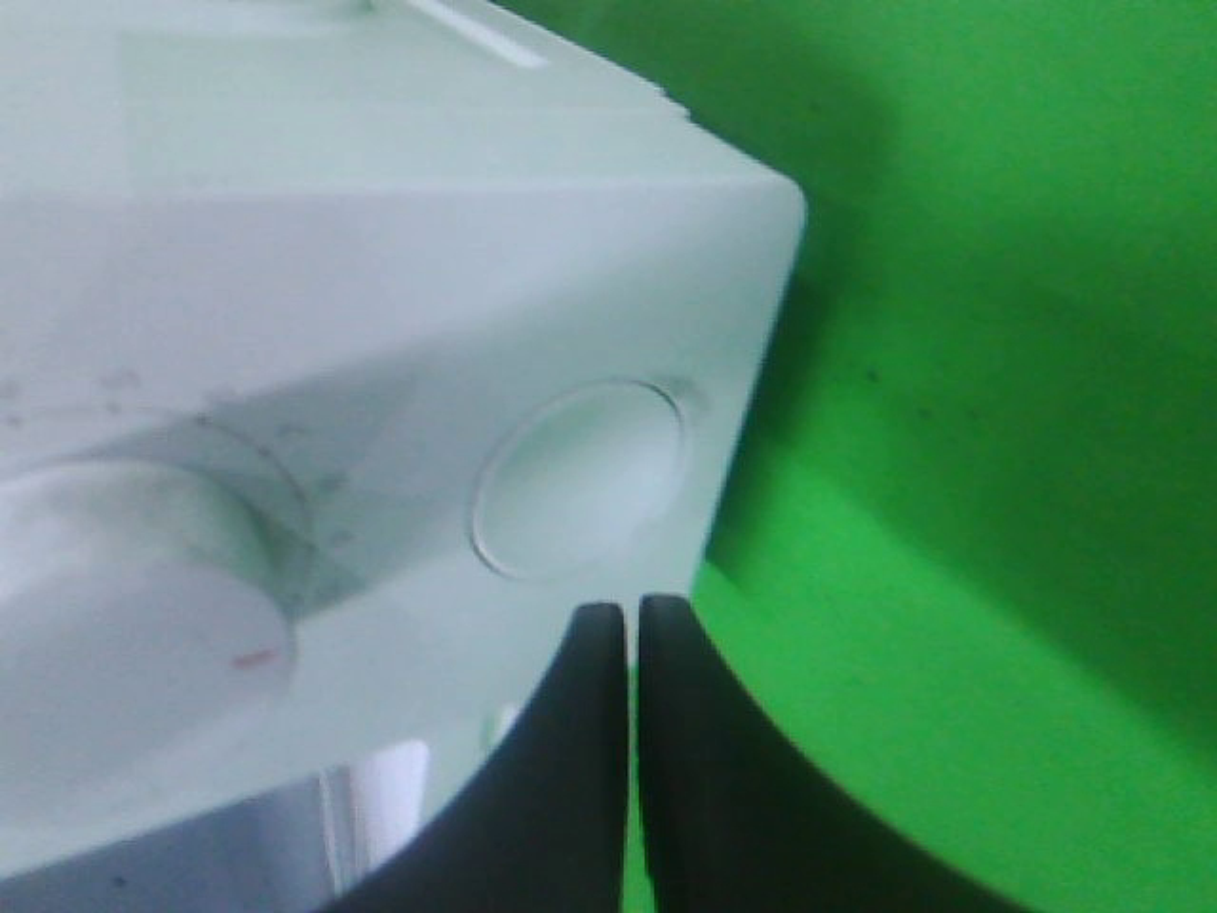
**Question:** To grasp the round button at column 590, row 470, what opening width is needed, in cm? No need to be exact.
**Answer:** approximately 3 cm

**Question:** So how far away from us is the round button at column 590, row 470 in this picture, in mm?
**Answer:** approximately 134 mm

